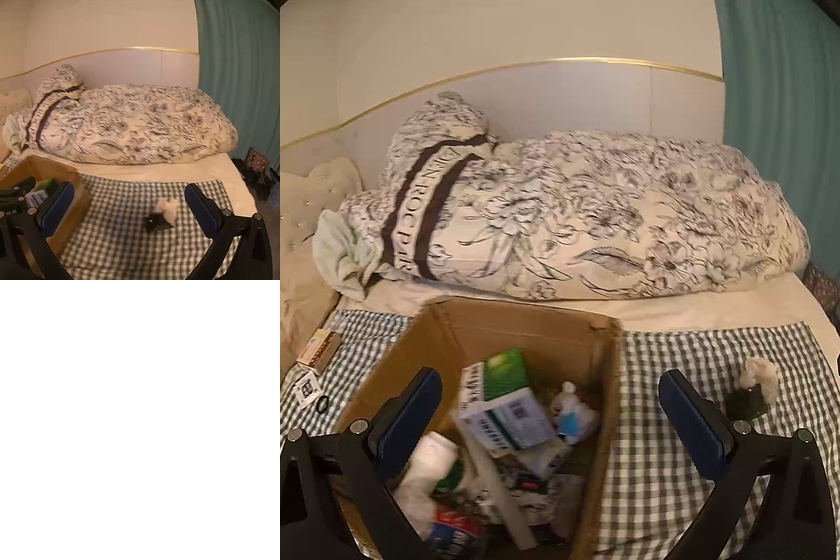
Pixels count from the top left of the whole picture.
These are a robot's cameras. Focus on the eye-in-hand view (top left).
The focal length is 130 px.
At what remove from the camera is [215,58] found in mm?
908

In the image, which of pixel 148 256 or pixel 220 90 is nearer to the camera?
pixel 148 256

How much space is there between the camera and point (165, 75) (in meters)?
1.04

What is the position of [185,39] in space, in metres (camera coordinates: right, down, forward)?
(0.406, -0.858, 0.850)

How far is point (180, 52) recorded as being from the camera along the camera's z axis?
36.22 inches

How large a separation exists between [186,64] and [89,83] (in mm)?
914

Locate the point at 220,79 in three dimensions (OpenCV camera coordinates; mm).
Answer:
(769, -576, 991)

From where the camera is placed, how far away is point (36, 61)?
1053 mm

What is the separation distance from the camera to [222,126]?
1.900 feet

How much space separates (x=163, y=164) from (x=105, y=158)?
0.24 metres

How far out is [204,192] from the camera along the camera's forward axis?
0.38 meters

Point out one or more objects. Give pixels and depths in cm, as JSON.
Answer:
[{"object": "checked cloth", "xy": [119, 226], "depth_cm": 30.3}, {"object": "crumpled white tissue", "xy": [167, 208], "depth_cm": 28.1}, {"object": "black clip", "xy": [156, 222], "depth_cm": 28.4}]

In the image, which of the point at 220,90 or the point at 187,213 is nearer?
the point at 187,213

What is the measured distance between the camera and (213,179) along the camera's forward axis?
444 millimetres

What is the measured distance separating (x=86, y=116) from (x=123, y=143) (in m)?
0.21

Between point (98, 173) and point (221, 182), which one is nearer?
point (221, 182)

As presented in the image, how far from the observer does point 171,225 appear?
28.1 cm

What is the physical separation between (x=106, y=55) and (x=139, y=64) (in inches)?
12.71
